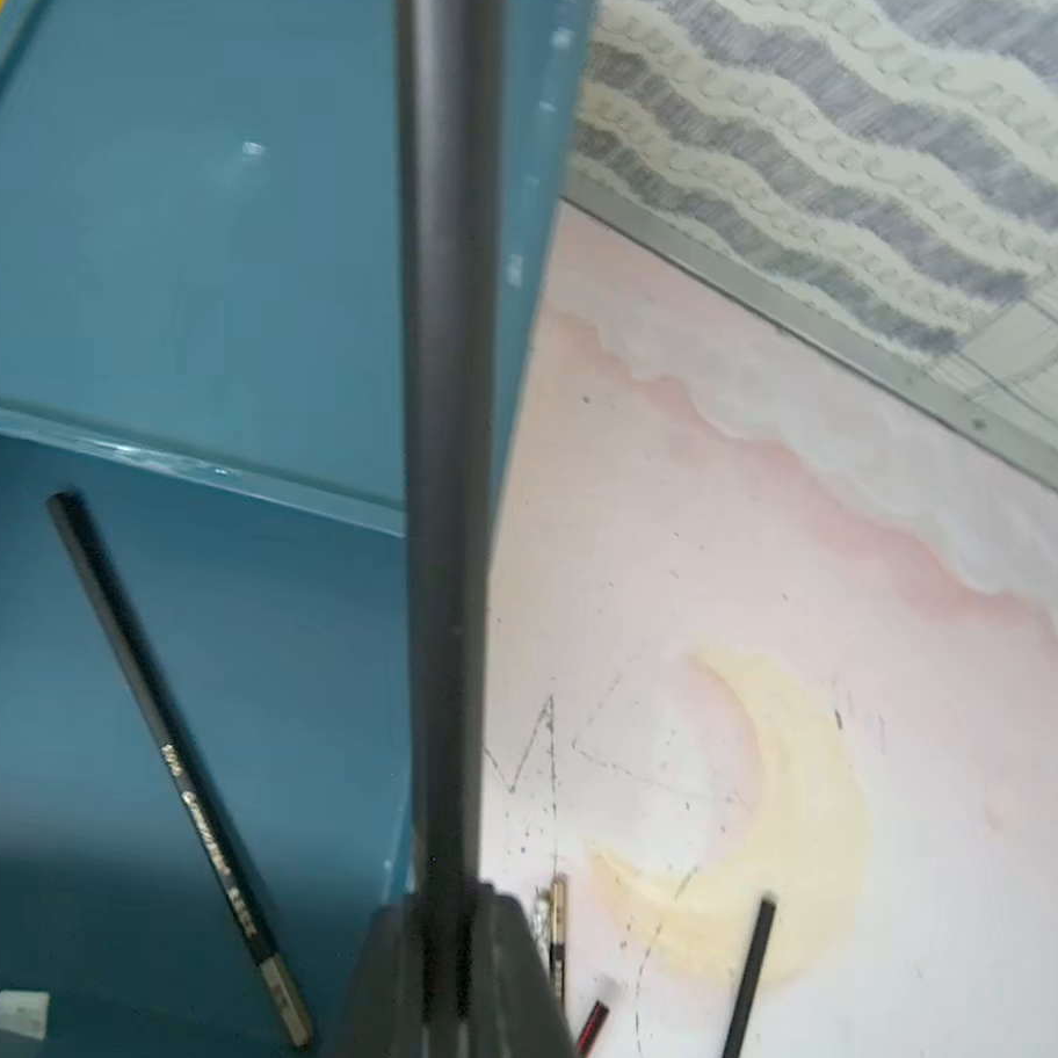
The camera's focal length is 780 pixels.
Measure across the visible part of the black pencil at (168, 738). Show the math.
True size ≈ 17.7 cm
Edges: (60, 494), (306, 1046)
Apparent size = sqrt((306 - 60)^2 + (1046 - 494)^2) = 604 px
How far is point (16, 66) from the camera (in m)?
0.239
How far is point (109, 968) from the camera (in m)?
0.231
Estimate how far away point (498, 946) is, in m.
0.082
